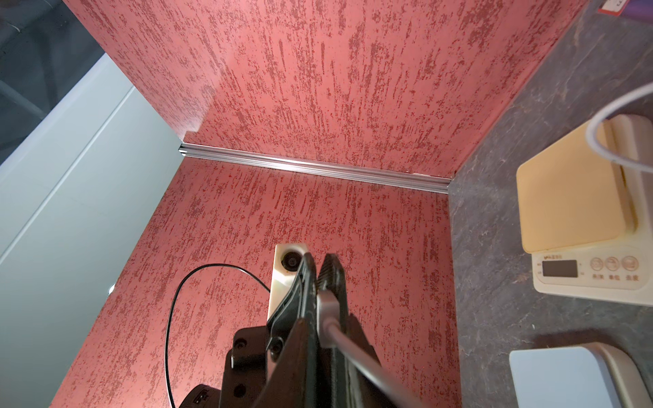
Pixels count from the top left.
the spot at pixel column 577, row 280 z-depth (centimeters)	25.6
the spot at pixel column 363, row 241 camera distance (centimeters)	68.6
the spot at pixel column 220, row 15 depth value (centimeters)	43.8
camera-nearest of the spot at pixel column 316, row 177 and the spot at pixel column 494, row 160	spot at pixel column 494, row 160
the spot at pixel column 305, row 238 depth estimate (centimeters)	69.7
depth of the spot at pixel column 253, row 203 (centimeters)	75.8
